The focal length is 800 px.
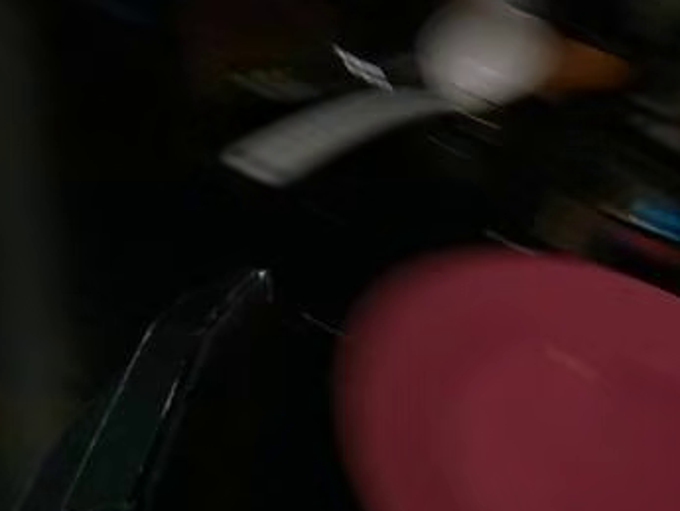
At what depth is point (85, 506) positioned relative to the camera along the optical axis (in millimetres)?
71

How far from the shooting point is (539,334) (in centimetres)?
31.3

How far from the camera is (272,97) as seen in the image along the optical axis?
441mm

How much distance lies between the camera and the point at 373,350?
0.280 m

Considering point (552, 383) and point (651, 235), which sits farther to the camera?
point (651, 235)

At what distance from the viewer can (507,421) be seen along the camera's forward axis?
27.2 cm

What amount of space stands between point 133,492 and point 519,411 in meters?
0.223

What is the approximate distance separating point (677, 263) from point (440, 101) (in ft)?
0.584

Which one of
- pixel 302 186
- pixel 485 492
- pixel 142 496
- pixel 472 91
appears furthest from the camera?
pixel 472 91

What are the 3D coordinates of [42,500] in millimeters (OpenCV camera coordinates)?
(-24, 20, 72)

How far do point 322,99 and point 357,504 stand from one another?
0.890 feet

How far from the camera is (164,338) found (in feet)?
0.284

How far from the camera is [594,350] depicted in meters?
0.314

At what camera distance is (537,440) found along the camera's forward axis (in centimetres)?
26.9

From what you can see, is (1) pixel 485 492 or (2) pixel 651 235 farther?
(2) pixel 651 235

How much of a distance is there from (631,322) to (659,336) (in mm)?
13

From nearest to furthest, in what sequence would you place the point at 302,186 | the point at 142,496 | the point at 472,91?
the point at 142,496, the point at 302,186, the point at 472,91

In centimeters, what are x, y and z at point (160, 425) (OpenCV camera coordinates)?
(-1.6, 1.5, 7.7)

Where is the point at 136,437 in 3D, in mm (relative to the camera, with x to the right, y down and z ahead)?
(-18, 16, 76)

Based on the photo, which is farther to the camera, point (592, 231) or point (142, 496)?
point (592, 231)

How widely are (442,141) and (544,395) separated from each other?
20.2 centimetres

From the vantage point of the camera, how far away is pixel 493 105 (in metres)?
0.510
